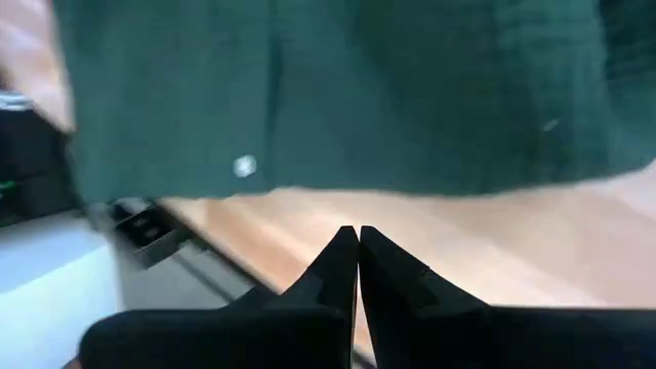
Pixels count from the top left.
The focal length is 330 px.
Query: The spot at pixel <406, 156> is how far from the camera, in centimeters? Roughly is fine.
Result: About 17 cm.
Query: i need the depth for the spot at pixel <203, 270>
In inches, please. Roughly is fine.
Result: About 13 in.
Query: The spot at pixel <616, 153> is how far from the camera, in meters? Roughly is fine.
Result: About 0.12 m.
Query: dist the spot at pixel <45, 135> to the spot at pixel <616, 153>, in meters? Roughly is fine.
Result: About 0.78 m.
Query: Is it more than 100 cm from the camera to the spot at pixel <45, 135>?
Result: No.
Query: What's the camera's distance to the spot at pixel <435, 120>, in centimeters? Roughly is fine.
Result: About 15 cm.
